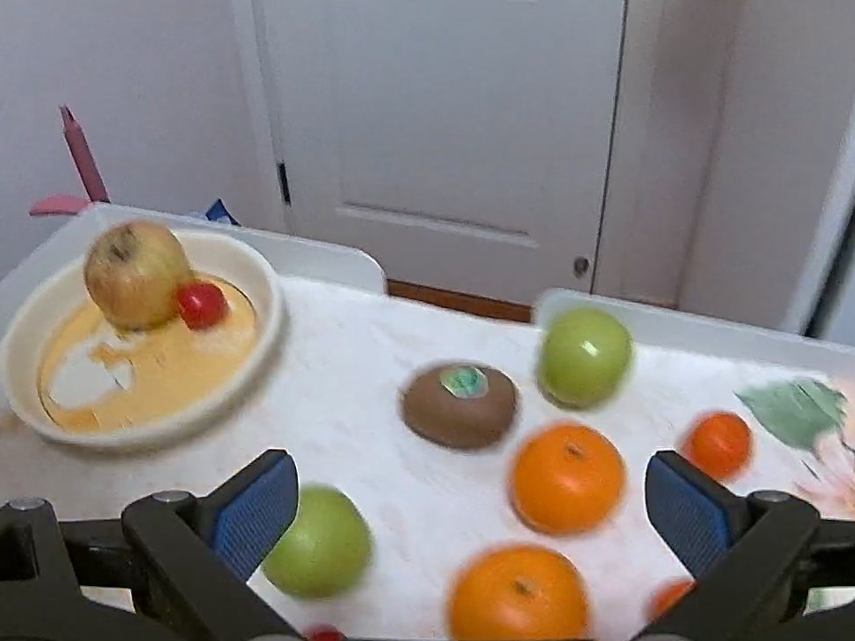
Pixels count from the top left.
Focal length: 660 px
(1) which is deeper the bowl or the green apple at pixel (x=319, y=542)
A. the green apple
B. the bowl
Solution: B. the bowl
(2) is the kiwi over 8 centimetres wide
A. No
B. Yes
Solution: A. No
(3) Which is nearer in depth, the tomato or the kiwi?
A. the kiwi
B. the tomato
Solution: A. the kiwi
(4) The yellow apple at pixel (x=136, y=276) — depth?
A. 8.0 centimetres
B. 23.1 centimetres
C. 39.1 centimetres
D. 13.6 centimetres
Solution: C. 39.1 centimetres
